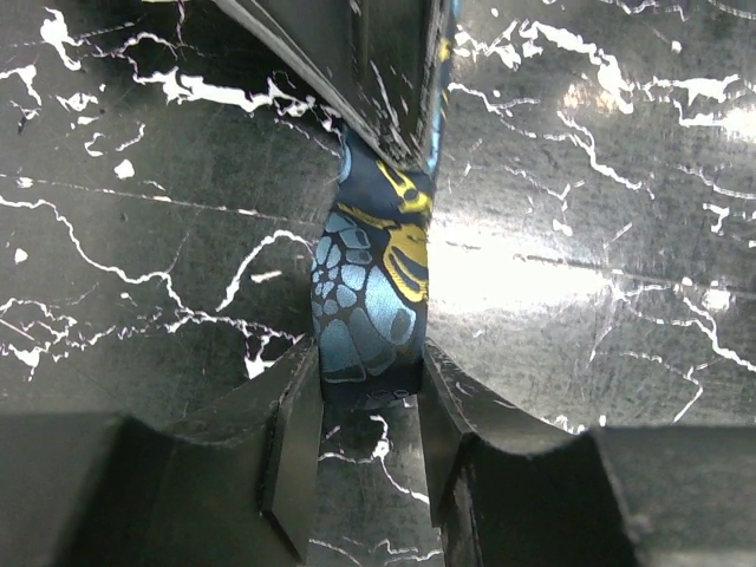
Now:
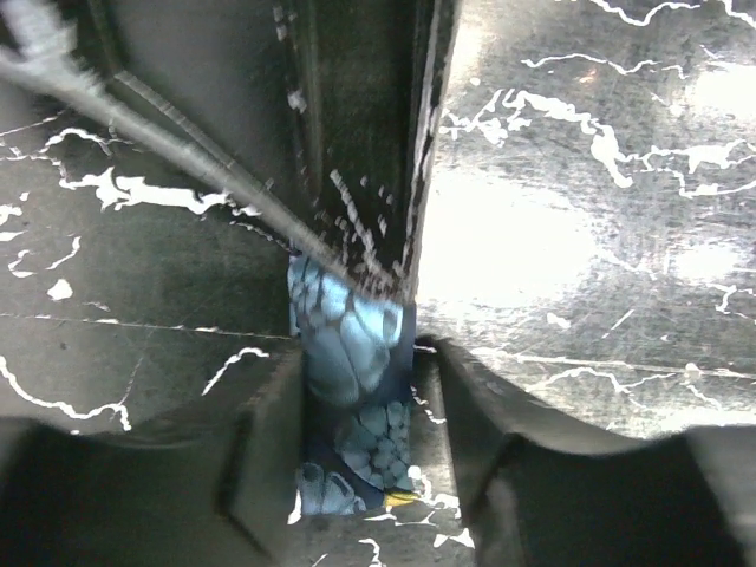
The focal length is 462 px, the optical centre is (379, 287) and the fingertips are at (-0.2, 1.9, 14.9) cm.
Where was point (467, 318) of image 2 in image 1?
[478, 220]
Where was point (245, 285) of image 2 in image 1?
[283, 175]
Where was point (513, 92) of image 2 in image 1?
[528, 23]
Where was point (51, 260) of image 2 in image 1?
[119, 143]
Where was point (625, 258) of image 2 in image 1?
[626, 176]
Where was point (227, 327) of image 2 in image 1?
[265, 211]
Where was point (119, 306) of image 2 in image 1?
[174, 186]
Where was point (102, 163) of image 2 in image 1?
[169, 63]
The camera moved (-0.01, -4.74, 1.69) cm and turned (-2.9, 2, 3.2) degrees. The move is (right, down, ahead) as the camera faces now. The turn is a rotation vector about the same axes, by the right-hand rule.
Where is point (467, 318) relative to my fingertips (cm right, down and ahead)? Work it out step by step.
In image 1: (478, 220)
Lens distortion: small
Corrected for the turn = (478, 220) rotated by (2.9, -2, -3.2) degrees = (458, 191)
Parallax in y = 191 − 318 = -127 px
Pixels from centre = 191 − 287 = -96 px
Depth = (focal length × move down − pixels from centre × move ahead) / parallax = (462 × (-4.74) − (-96) × 1.69) / (-127) = (-2189.88 − (-162.24)) / (-127) = -2027.64 / (-127) = 16.0 cm
Right of the camera = (x − centre x) × depth / focal length = (467 − 379) × 16.0 / 462 = 3.0 cm
Down from the camera = (y − centre y) × depth / focal length = (318 − 287) × 16.0 / 462 = 1.1 cm
Offset = (right, down, depth) − fingertips = (3.0, 1.1, 16.0) − (-0.2, 1.9, 14.9) = (3.2, -0.8, 1.1) cm
Between the fingers? maybe
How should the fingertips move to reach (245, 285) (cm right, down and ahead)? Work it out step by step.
In image 1: (283, 175)
Lens distortion: small
Corrected for the turn = (283, 175) rotated by (2.9, -2, -3.2) degrees = (258, 155)
Parallax in y = 155 − 285 = -130 px
Pixels from centre = 155 − 287 = -132 px
Depth = (focal length × move down − pixels from centre × move ahead) / parallax = (462 × (-4.74) − (-132) × 1.69) / (-130) = (-2189.88 − (-223.08)) / (-130) = -1966.8 / (-130) = 15.1 cm
Right of the camera = (x − centre x) × depth / focal length = (245 − 379) × 15.1 / 462 = -4.4 cm
Down from the camera = (y − centre y) × depth / focal length = (285 − 287) × 15.1 / 462 = -0.1 cm
Offset = (right, down, depth) − fingertips = (-4.4, -0.1, 15.1) − (-0.2, 1.9, 14.9) = (-4.2, -2.0, 0.2) cm
Between the fingers? no
